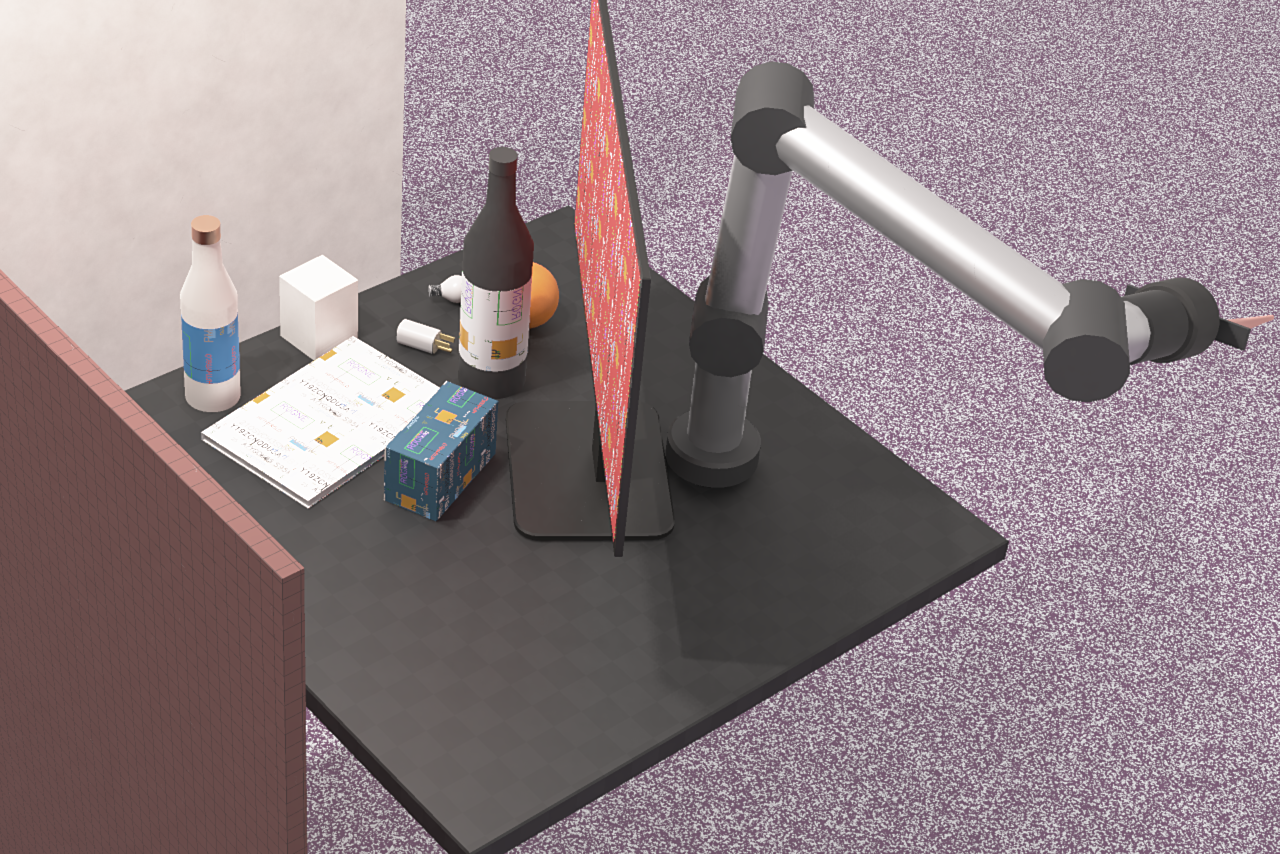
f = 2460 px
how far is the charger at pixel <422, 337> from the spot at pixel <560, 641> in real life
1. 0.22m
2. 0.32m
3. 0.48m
3.
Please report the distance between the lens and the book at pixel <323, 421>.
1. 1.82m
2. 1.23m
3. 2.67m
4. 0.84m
3.
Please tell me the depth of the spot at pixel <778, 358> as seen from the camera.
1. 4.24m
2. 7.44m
1.
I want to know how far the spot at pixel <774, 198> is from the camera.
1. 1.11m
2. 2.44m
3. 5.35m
2.
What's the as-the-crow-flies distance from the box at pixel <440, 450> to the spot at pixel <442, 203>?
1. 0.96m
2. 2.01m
2.
